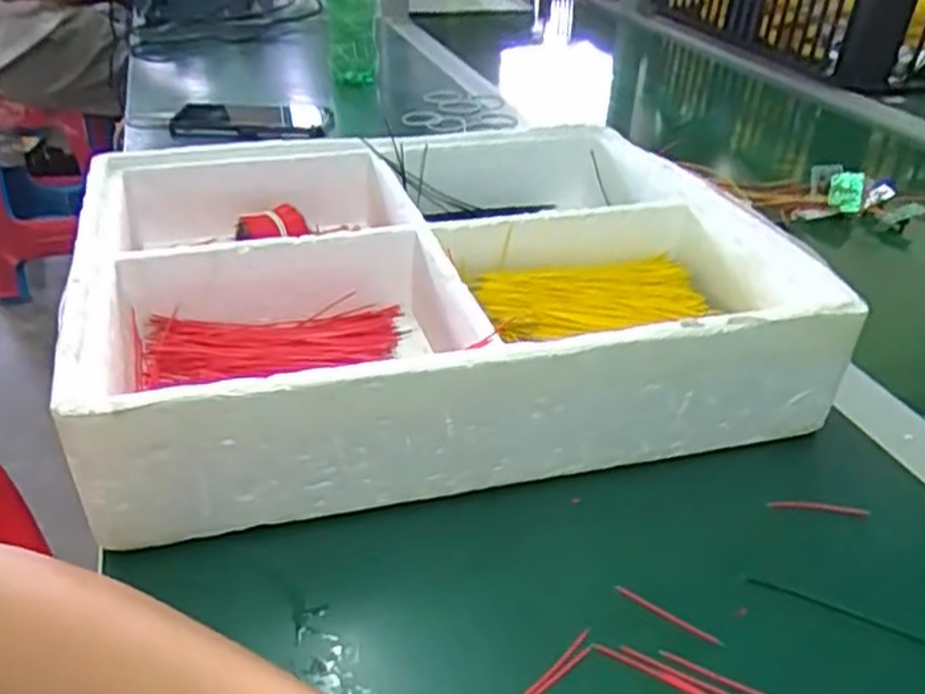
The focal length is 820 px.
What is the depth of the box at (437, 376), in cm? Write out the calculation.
Edges: (55, 433), (856, 294)
Real span: about 49.6 cm
Span in pixels = sqrt((856 - 55)^2 + (433 - 294)^2) = 813 px
Depth = focal length * real span / span in pixels = 820 * 49.6 / 813 = 50.0 cm
